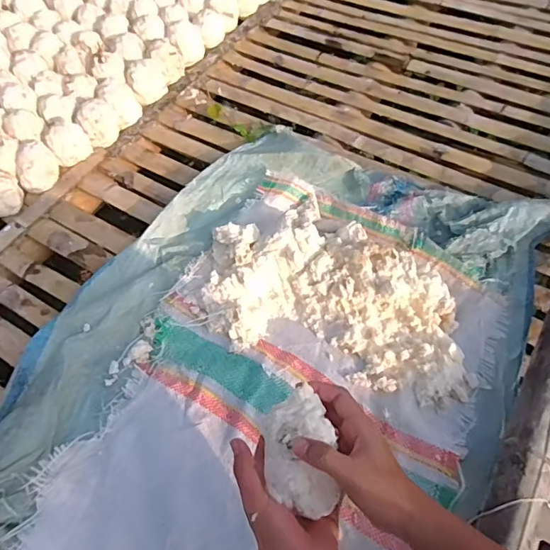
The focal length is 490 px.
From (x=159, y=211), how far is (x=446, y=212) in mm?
530

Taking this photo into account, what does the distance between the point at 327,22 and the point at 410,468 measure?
3.746 feet

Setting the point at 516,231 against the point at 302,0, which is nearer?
the point at 516,231

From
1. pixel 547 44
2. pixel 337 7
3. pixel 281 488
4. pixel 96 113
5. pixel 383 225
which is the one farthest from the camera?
pixel 337 7

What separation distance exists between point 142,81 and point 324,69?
43.3 cm

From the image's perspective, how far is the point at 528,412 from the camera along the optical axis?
0.609m

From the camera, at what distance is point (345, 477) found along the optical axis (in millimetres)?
427

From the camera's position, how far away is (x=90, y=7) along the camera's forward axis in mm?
1224

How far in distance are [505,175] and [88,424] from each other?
2.836 feet

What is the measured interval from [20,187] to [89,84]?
11.24 inches

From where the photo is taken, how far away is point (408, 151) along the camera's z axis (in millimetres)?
1010

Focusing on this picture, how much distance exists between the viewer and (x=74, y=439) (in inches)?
26.50

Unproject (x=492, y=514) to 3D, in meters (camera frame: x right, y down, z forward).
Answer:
(0.244, 0.268, 0.543)

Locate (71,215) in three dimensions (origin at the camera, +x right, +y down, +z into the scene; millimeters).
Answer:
(-397, -117, 949)

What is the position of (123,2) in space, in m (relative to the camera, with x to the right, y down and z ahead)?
(-0.385, -0.694, 1.236)

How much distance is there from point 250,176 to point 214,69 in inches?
15.87

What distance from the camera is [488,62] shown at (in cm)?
113.5

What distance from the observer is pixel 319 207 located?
2.989 ft

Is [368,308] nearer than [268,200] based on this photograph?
Yes

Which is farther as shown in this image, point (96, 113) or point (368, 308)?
point (96, 113)

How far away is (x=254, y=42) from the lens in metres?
1.260

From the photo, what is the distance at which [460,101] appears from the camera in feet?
3.453

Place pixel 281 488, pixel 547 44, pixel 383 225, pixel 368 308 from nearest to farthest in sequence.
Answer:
pixel 281 488 < pixel 368 308 < pixel 383 225 < pixel 547 44
